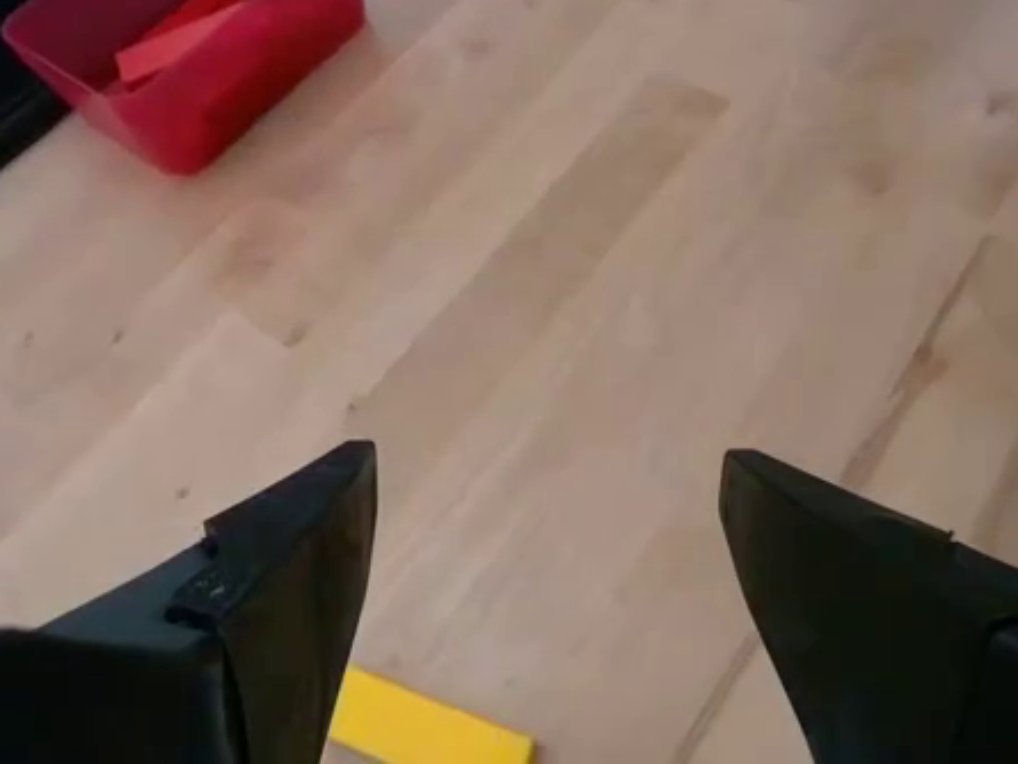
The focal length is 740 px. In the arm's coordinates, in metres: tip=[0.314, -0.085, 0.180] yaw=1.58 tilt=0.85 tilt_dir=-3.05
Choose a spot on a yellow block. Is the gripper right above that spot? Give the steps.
Yellow block: at (394, 726)
Where the gripper would land: (561, 656)
Error right in the image ≈ -0.059 m
Error up in the image ≈ -0.023 m
Image right, in the arm's axes = (cos(yaw), sin(yaw)) = (cos(1.58), sin(1.58)) = (-0.009, 1.000)
Image up, in the arm's axes = (-sin(yaw), cos(yaw)) = (-1.000, -0.009)
Move = error right · image right + error up · image up = -0.059 · (-0.009, 1.000) + (-0.023) · (-1.000, -0.009) = (0.024, -0.059) m
New position = tip + move = (0.314, -0.085) + (0.024, -0.059) = (0.338, -0.144) m
Distance to move = √(0.024² + (-0.059)²) = 0.064 m
Lined up (within 0.02 m)? 0.064 ≥ 0.02, so no
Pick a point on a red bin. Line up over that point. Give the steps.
Red bin: at (181, 115)
Where the gripper would land: (561, 656)
Error right in the image ≈ -0.189 m
Error up in the image ≈ 0.273 m
Image right, in the arm's axes = (cos(yaw), sin(yaw)) = (cos(1.58), sin(1.58)) = (-0.009, 1.000)
Image up, in the arm's axes = (-sin(yaw), cos(yaw)) = (-1.000, -0.009)
Move = error right · image right + error up · image up = -0.189 · (-0.009, 1.000) + 0.273 · (-1.000, -0.009) = (-0.271, -0.191) m
New position = tip + move = (0.314, -0.085) + (-0.271, -0.191) = (0.043, -0.276) m
Distance to move = √((-0.271)² + (-0.191)²) = 0.332 m
Already lined up (within 0.02 m)? 0.332 ≥ 0.02, so no
